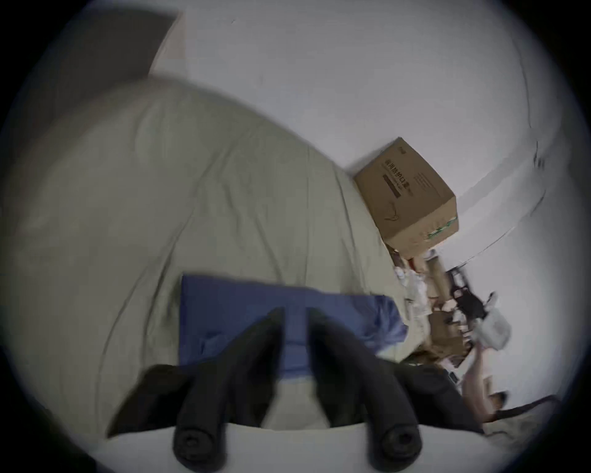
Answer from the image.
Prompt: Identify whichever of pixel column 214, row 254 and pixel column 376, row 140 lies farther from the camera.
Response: Pixel column 376, row 140.

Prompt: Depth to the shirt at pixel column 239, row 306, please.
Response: 21.5 centimeters.

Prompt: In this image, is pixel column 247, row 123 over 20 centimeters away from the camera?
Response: Yes.

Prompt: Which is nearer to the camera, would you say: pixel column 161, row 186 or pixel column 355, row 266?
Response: Pixel column 161, row 186.

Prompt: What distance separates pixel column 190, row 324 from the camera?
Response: 16.2 centimeters.

